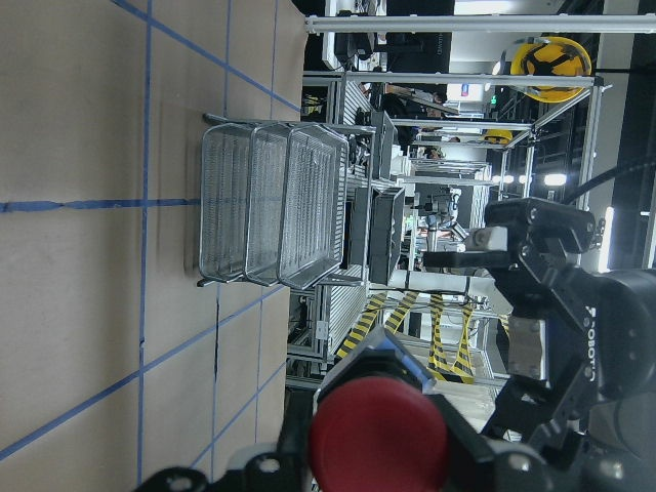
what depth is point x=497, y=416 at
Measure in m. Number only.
0.265
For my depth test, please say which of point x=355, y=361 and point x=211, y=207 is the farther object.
point x=211, y=207
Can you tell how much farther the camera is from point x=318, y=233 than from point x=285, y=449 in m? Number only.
0.820
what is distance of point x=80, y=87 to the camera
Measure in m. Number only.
0.497
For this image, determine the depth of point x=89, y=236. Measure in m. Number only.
0.541
